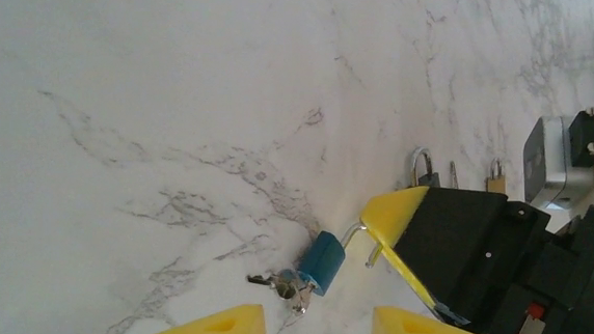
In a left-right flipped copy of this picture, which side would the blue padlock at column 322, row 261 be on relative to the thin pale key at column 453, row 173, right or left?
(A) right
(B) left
A
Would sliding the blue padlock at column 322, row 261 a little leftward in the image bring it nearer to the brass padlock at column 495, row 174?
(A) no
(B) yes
A
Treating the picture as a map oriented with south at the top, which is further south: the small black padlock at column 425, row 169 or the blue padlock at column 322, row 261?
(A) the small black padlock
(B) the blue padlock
A
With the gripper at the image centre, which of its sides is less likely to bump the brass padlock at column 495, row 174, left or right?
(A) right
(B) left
B
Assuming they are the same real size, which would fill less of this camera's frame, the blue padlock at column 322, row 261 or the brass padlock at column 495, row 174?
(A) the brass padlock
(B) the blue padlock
A
